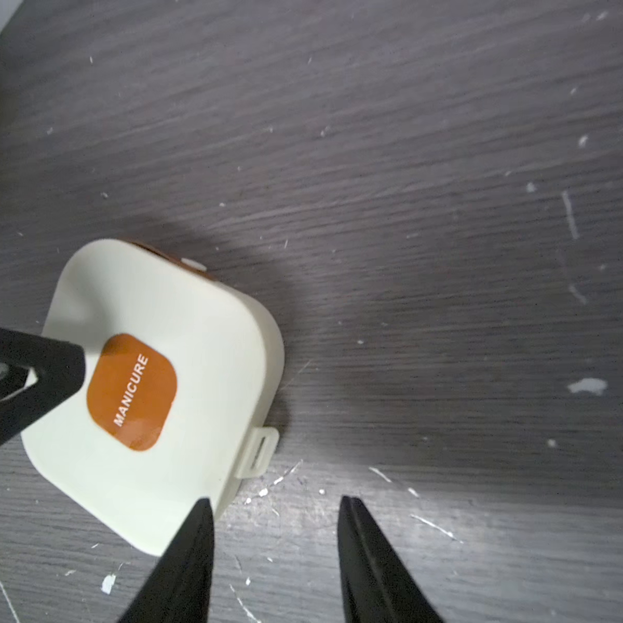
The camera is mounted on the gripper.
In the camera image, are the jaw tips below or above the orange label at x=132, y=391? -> Below
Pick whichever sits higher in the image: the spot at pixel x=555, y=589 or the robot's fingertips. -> The robot's fingertips
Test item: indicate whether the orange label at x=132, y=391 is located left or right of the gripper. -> Left
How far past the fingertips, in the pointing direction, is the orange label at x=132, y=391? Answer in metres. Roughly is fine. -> 0.05 metres
